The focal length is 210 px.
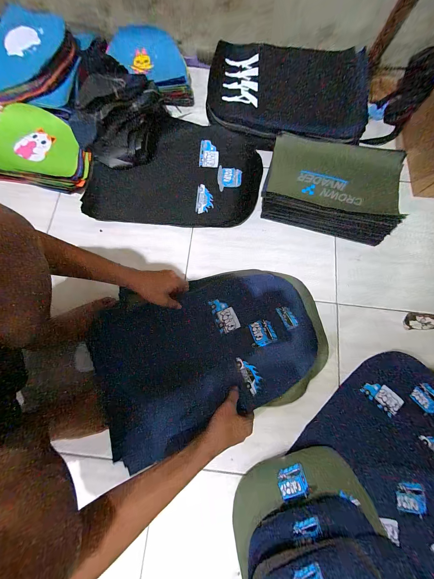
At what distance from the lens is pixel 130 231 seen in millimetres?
596

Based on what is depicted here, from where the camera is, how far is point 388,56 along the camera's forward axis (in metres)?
0.66

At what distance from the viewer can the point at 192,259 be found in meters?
0.58

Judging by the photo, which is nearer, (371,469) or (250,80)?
(371,469)

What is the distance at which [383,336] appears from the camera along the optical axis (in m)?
0.53

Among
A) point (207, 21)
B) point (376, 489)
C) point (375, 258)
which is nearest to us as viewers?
point (376, 489)

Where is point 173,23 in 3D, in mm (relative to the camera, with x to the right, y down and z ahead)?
(-128, -791, 631)

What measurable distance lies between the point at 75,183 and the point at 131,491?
70.2 centimetres

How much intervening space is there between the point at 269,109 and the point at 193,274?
0.52 m

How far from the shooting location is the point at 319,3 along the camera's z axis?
63.9 cm

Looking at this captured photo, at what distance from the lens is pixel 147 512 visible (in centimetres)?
30.8

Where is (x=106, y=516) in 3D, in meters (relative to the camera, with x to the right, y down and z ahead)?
(-0.156, 0.319, 0.299)

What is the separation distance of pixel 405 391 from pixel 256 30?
46.32 inches

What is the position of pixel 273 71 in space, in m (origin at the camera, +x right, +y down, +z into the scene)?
(0.161, -0.620, 0.603)

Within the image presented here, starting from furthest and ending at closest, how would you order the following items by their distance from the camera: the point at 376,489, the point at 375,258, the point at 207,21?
the point at 207,21
the point at 375,258
the point at 376,489

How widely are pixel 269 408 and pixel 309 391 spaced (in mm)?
103

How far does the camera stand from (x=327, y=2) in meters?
0.63

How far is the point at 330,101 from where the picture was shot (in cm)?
55.9

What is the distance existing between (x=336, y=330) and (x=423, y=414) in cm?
25.4

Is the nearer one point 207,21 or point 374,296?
point 374,296

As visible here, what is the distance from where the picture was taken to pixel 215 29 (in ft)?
2.21

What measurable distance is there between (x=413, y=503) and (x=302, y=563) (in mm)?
262

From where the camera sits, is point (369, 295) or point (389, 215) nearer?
point (389, 215)
